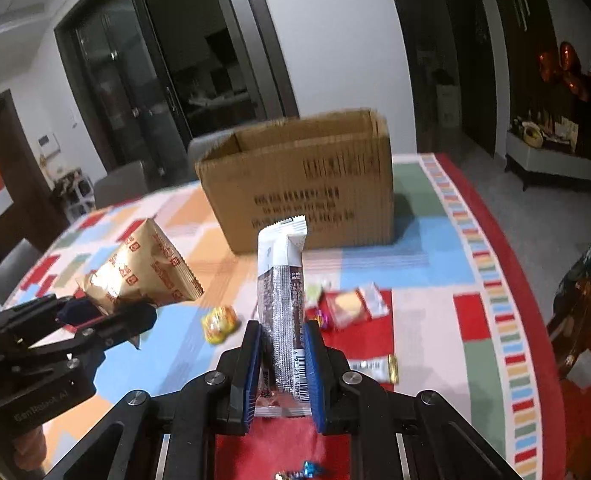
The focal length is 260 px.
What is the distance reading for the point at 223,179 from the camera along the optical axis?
0.305 metres

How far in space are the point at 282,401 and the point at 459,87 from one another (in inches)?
142.88

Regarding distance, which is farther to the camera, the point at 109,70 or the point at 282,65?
the point at 109,70

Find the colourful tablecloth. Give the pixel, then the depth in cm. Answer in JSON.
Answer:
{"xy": [427, 262], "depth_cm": 29.5}

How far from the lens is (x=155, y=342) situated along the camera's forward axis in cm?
28.4

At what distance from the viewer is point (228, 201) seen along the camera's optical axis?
1.069 feet

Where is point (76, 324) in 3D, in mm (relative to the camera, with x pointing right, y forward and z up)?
(-151, 127, -56)

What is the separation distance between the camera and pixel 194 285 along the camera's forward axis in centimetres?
15.8

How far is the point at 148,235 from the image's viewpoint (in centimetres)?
15.4

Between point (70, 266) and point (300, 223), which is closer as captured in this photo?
point (300, 223)

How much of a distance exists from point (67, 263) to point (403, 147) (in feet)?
5.072

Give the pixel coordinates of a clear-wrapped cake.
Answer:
(353, 307)

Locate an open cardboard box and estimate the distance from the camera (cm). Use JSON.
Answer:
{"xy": [299, 185], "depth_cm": 29.6}

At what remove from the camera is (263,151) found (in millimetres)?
276

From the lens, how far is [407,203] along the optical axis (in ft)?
1.321

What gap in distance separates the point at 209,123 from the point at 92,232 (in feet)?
10.091

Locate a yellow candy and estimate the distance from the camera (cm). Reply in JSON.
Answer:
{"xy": [219, 325], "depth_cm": 27.0}

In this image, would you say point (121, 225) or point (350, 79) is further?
point (350, 79)

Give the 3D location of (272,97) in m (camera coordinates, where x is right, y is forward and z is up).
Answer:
(-0.122, 1.345, 0.818)

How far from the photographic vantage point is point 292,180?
0.965 feet

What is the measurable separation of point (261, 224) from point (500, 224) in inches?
65.47
